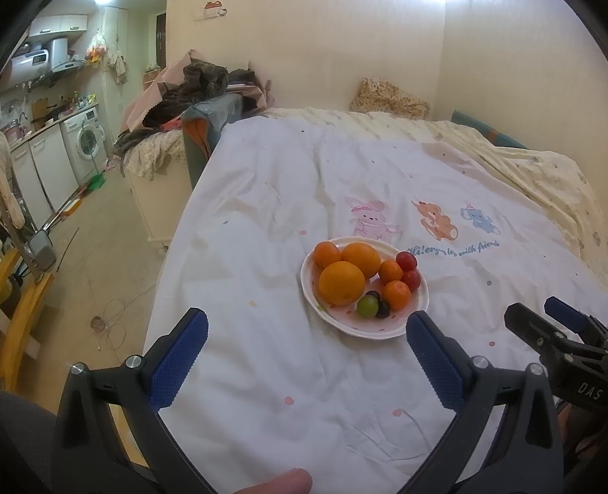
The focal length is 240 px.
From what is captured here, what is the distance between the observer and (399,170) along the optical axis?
0.65 meters

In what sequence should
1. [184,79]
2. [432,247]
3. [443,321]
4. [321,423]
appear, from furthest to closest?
[184,79]
[432,247]
[443,321]
[321,423]

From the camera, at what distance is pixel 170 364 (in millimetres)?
69

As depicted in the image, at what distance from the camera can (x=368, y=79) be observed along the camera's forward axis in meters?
1.32

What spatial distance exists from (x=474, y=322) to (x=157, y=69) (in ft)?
11.46

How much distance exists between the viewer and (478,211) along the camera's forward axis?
1.727 ft

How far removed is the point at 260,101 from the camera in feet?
2.77

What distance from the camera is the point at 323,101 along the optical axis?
57.17 inches

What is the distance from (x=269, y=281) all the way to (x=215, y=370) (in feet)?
0.48

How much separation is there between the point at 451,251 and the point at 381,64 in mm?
1633

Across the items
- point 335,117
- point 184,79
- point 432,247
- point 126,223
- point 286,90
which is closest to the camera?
point 432,247

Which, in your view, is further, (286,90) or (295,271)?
(286,90)

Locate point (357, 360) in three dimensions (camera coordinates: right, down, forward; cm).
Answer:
(6.5, 13.9, 26.0)

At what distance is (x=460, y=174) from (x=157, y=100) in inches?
43.60

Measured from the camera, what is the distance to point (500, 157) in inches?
28.99

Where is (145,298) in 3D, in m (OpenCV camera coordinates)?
(-0.678, 0.223, 0.828)

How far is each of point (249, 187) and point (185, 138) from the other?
204mm

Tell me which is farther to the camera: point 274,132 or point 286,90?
point 286,90

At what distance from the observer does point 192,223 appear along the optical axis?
0.40 meters

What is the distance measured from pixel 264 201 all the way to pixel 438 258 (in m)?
0.36

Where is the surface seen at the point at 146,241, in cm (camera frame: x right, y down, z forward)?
(-84.7, -2.8, 106.4)

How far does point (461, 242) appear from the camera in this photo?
43.5cm

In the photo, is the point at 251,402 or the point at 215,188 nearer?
the point at 251,402
